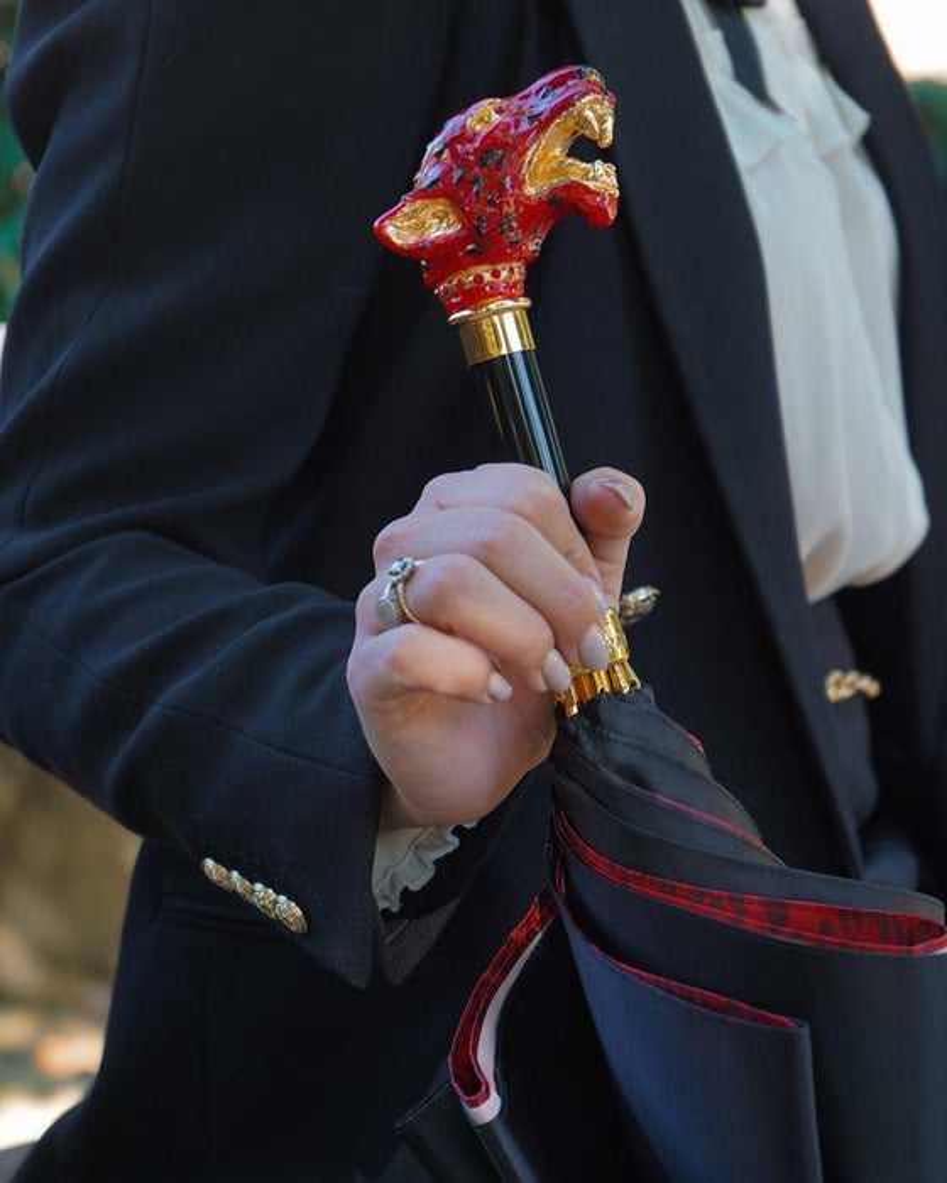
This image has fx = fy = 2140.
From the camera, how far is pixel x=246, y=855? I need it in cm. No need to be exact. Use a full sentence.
From where the picture was taken, pixel x=246, y=855 is about 69 cm away.
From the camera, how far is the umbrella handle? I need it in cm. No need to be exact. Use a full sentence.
From where the picture was taken, the umbrella handle is about 62 cm away.
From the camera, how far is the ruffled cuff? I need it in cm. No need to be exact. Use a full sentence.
From where the picture was taken, the ruffled cuff is about 70 cm away.
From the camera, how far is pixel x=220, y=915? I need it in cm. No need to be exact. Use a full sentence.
From where the picture was taken, pixel x=220, y=915 is about 81 cm away.
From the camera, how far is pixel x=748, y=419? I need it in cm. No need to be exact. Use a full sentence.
From where the picture was taken, pixel x=748, y=419 is about 83 cm away.
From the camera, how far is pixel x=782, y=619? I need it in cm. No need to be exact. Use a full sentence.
From where the picture was taken, pixel x=782, y=619 is about 83 cm away.
